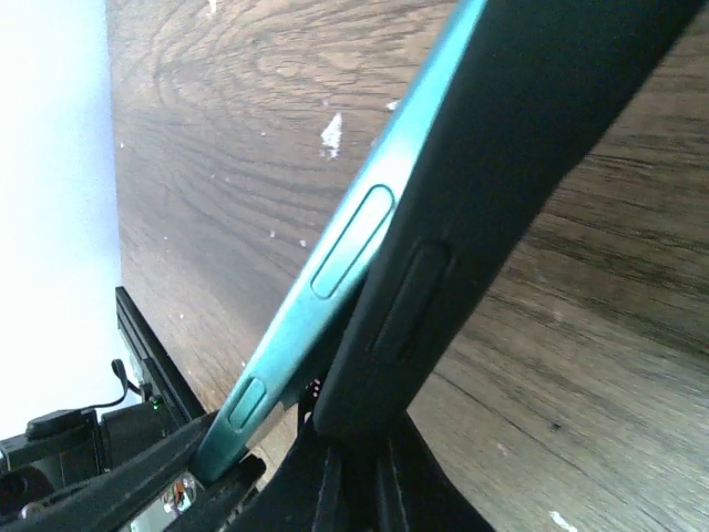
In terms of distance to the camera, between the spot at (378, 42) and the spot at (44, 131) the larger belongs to the spot at (44, 131).
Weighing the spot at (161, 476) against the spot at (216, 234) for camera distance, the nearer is the spot at (161, 476).
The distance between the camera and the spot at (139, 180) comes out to 0.488 m.
